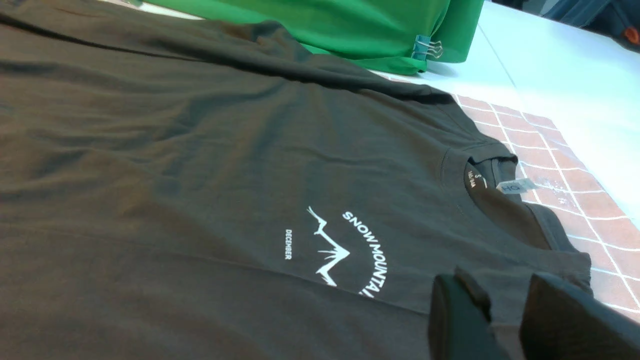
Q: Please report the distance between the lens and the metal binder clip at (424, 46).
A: 64.0 cm
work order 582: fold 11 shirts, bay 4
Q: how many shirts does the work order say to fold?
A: it says to fold 11 shirts.
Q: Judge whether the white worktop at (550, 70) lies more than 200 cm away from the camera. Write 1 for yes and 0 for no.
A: 0
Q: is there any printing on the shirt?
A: yes, there's a white design with lettering on it.
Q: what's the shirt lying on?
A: it's spread out on a white table, with a pinkish grid-patterned surface showing under it.
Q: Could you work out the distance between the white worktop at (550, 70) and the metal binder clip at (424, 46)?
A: 34.6 cm
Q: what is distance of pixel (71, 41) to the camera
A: 48.0 cm
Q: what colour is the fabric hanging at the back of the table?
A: bright green
